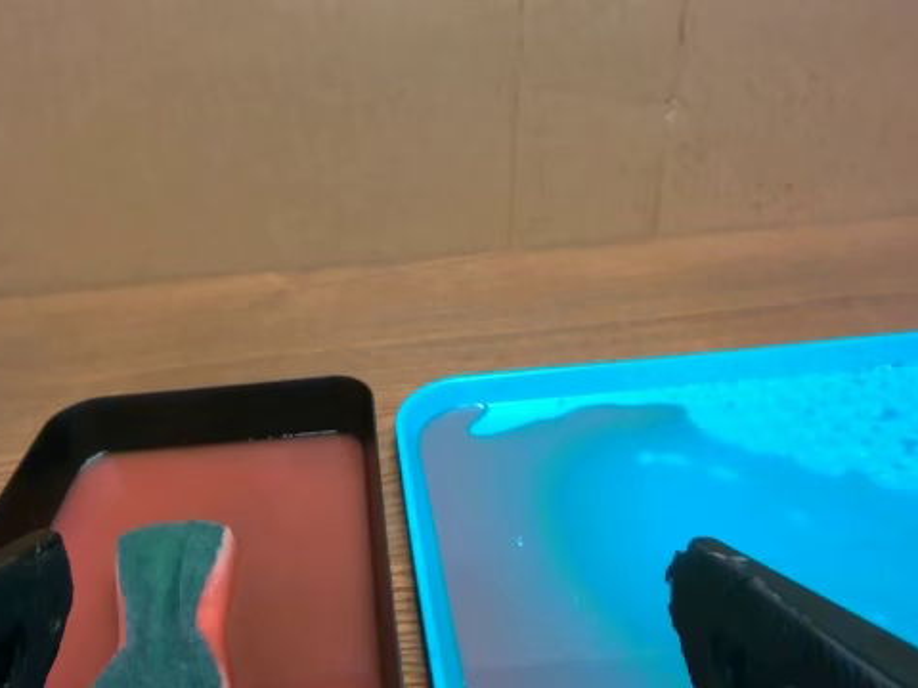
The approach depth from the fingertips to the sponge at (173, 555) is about 13.5cm.
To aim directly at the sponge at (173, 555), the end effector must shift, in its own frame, down.
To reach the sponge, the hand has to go left.
